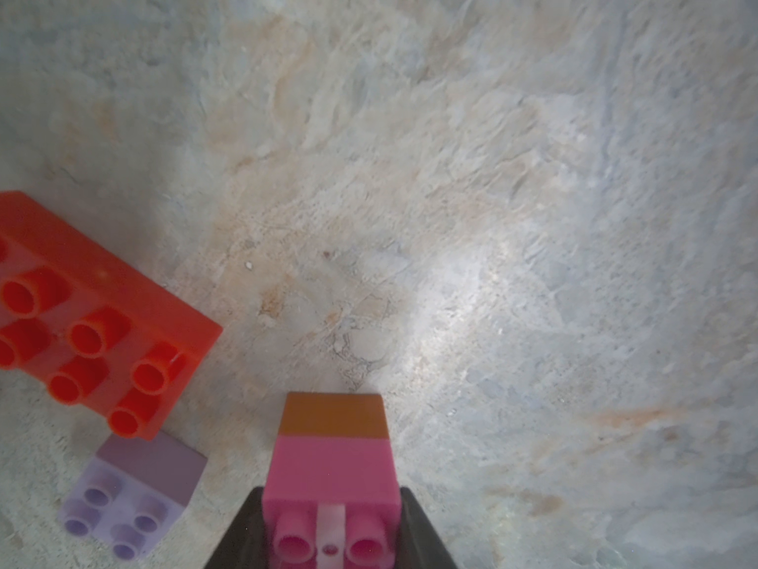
does the tool need to go right to center on the lilac brick seen at <132, 493>

No.

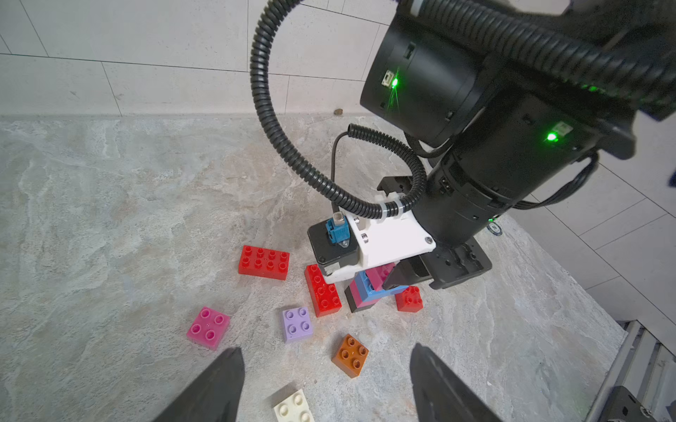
does the tool need to go right to center on the pink brick seen at <210, 326>

No.

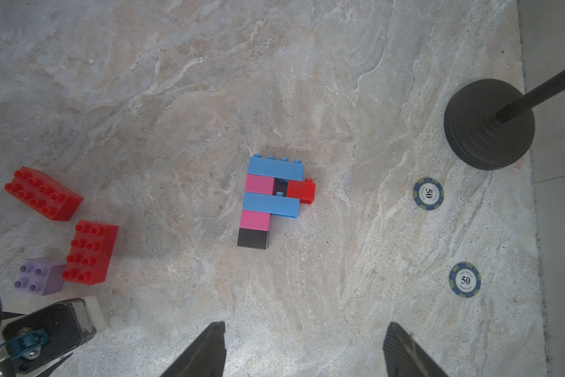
does the tool need to go right to center on the pink brick seen at <254, 220>

No.

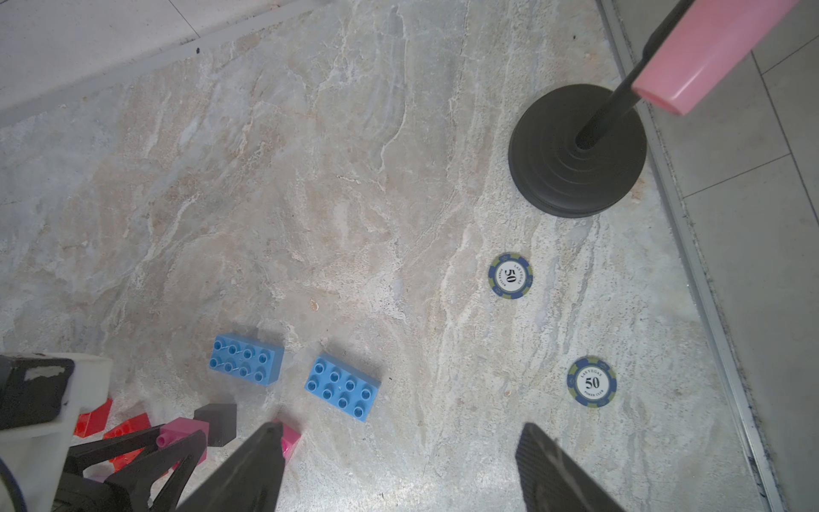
does the tool need to go right to center on the blue brick seen at <339, 385>

No.

